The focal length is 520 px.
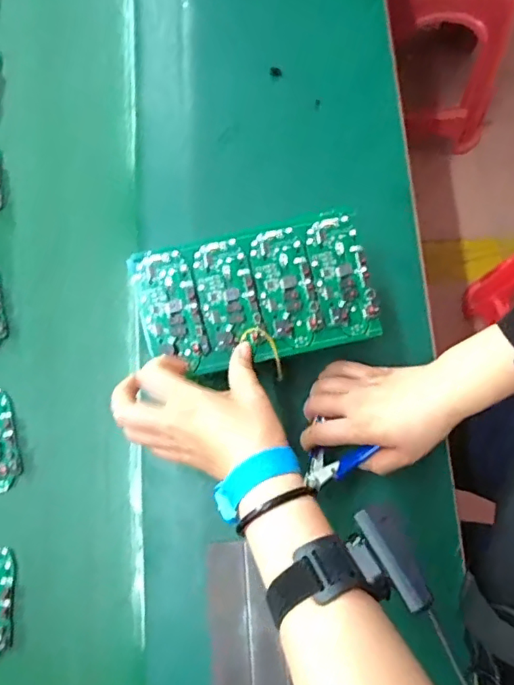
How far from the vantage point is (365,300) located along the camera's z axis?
0.429m

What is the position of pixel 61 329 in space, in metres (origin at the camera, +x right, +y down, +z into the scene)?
(-0.197, -0.012, 0.542)

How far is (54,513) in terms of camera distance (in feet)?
1.633

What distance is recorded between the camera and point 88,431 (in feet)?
1.683

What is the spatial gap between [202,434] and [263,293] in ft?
0.432

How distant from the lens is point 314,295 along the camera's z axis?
0.430 m

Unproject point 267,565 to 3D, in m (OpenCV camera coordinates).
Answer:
(0.007, 0.139, 0.320)

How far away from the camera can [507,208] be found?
1.419 metres

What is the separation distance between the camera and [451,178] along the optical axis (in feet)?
4.354

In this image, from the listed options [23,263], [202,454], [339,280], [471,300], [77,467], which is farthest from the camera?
[471,300]

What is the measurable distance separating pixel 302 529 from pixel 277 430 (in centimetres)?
7.3

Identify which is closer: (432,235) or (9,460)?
(9,460)

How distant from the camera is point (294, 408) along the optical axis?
55.0 centimetres

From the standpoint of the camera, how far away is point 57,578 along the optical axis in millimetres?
481

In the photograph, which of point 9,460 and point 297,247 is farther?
point 9,460

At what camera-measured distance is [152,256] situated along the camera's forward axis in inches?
16.81

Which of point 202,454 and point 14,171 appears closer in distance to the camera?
point 202,454

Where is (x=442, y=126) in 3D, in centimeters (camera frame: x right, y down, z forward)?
(42.2, -49.0, 119.0)

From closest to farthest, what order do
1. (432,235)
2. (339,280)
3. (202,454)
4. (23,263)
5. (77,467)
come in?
(202,454), (339,280), (77,467), (23,263), (432,235)

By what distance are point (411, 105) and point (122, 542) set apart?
109.0cm

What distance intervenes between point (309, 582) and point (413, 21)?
3.439ft

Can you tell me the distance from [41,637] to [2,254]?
1.222 ft

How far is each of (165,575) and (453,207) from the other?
1236 millimetres
